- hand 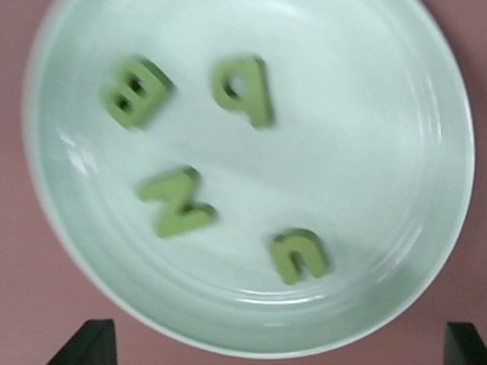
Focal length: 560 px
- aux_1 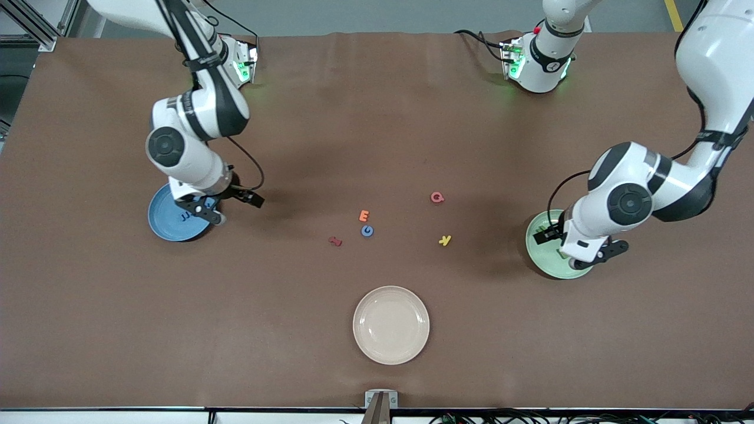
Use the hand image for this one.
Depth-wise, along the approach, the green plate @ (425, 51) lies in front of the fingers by 66 millimeters.
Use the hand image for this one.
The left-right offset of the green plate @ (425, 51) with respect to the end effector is 54 millimeters right.
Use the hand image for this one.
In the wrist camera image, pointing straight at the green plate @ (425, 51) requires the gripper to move up.
